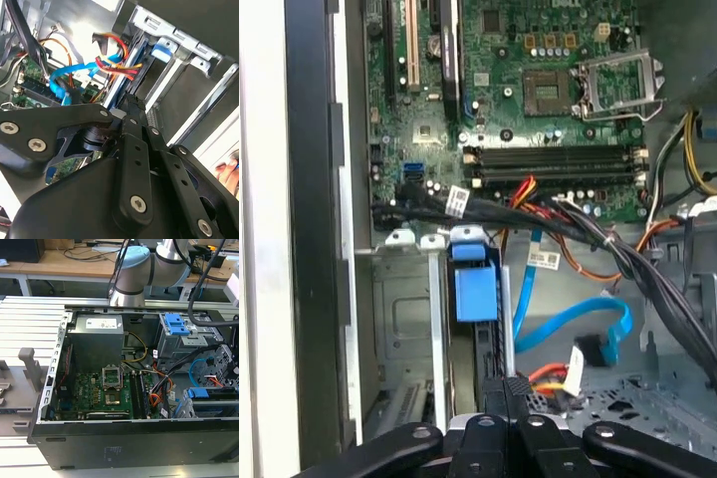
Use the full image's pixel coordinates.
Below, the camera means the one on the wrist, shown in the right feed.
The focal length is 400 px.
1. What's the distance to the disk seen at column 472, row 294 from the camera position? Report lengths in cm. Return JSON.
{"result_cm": 20.4}
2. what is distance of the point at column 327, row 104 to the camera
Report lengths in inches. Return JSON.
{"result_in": 7.3}
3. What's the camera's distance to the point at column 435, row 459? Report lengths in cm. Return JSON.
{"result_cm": 10.1}
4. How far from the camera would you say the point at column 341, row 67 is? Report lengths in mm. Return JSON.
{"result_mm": 195}
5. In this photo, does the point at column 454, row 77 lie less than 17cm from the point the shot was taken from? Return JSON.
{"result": false}
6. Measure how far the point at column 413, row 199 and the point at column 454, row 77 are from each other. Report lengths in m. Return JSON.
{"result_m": 0.092}
